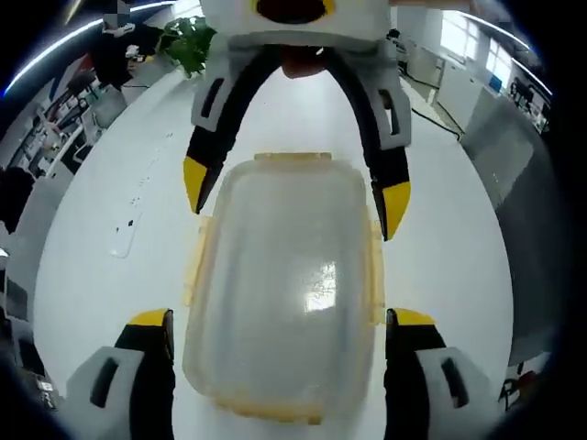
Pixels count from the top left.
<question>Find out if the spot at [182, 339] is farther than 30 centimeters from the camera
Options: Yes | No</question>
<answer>No</answer>
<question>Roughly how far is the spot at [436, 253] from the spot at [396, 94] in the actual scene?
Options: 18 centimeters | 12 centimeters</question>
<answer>18 centimeters</answer>
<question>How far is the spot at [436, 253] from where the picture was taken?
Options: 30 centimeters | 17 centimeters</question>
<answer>17 centimeters</answer>
